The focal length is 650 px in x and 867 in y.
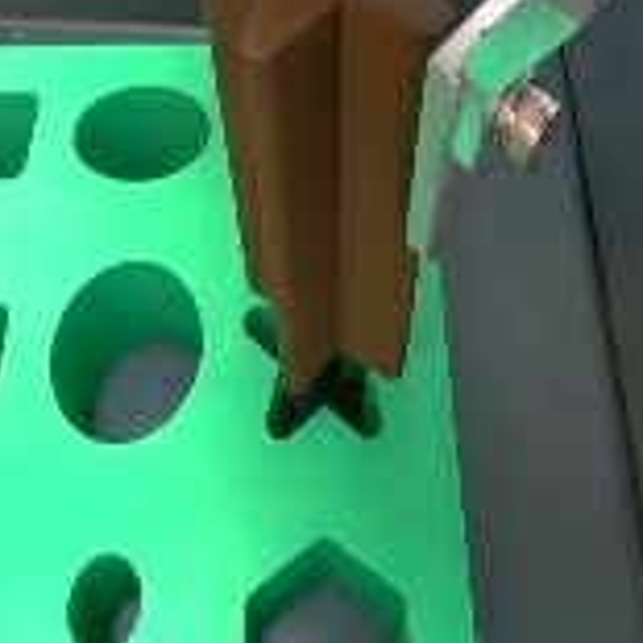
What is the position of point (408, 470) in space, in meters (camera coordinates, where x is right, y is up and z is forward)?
(0.028, -0.036, 0.213)

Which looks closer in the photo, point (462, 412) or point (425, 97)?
point (425, 97)

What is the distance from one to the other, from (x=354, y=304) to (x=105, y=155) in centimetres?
17.0

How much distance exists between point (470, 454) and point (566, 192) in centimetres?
11.6

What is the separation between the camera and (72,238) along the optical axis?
0.793 feet

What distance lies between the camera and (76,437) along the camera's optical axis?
21.5cm

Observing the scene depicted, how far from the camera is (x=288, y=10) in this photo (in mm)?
109

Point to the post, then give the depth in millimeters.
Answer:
(317,130), 123 millimeters

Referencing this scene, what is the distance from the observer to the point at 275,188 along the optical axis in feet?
0.413

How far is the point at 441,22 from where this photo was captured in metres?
0.105

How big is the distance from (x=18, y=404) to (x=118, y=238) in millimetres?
56

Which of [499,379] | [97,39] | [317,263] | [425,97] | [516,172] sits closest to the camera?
[425,97]

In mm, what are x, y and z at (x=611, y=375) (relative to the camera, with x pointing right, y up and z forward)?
(126, -17, 282)

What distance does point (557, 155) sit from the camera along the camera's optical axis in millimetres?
324

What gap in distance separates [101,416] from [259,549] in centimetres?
9.7

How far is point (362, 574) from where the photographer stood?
0.212m

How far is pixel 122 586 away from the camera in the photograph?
224 millimetres
